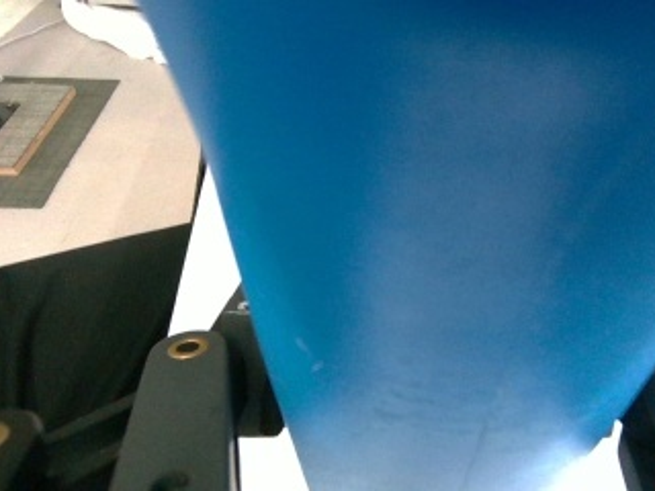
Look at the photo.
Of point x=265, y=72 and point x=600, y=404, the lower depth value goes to point x=265, y=72.
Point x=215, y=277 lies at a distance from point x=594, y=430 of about 20.2 cm.
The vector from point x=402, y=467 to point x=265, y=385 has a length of 2.7 cm.
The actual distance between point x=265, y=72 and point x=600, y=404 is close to 6.4 cm.
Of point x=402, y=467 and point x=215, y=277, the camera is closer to point x=402, y=467.
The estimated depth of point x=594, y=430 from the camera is 6.8 cm.
